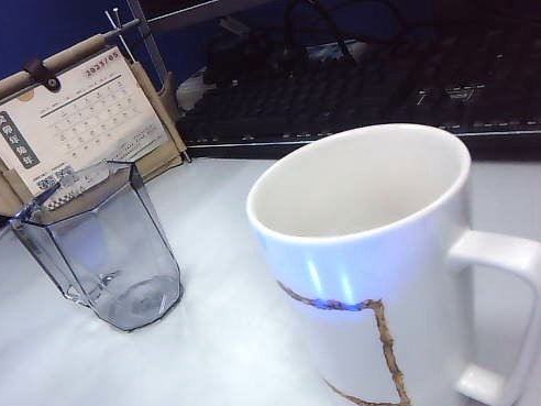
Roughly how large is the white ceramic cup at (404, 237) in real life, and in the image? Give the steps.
Actual span ~ 12.3 cm
Edges: (360, 129), (470, 399)
Span in the image = sqrt((470 - 360)**2 + (399 - 129)**2) = 292 px
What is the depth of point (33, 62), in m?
0.51
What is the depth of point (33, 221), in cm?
33.2
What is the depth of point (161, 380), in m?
0.32
